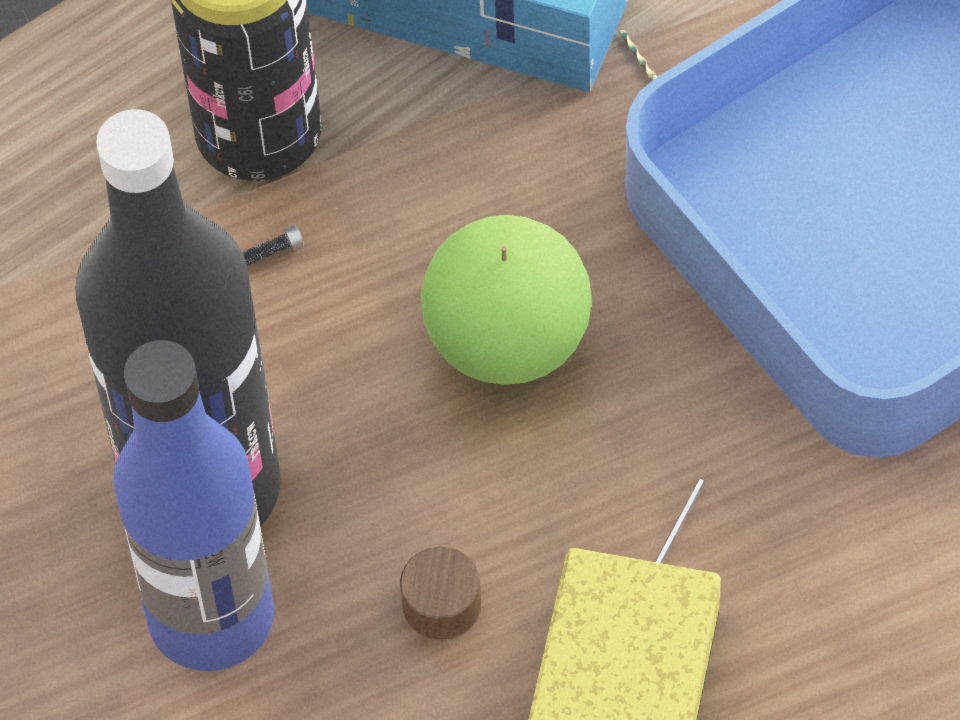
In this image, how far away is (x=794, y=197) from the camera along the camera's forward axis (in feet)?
6.21

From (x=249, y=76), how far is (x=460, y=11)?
0.14m

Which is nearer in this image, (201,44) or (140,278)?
(140,278)

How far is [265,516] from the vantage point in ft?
5.94

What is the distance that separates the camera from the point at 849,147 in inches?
75.01

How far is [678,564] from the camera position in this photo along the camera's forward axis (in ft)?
5.89

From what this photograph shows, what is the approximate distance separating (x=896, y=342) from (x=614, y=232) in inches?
5.96

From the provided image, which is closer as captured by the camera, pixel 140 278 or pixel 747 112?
pixel 140 278

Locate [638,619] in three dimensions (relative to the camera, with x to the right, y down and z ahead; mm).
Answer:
(73, 119, 1741)

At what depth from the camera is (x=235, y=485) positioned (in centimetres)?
165.8

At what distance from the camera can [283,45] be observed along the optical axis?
1.81 metres

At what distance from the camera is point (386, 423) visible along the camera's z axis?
1.84 m

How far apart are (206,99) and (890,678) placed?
17.03 inches

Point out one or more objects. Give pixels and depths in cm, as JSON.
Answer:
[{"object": "bottle", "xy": [172, 297], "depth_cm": 162.7}]

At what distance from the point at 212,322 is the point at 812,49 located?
0.43 m

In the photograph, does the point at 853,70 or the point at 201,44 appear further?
the point at 853,70

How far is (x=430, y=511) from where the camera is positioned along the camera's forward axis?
181.4 cm

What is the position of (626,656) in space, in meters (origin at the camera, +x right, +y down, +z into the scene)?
(0.067, 0.135, 1.732)
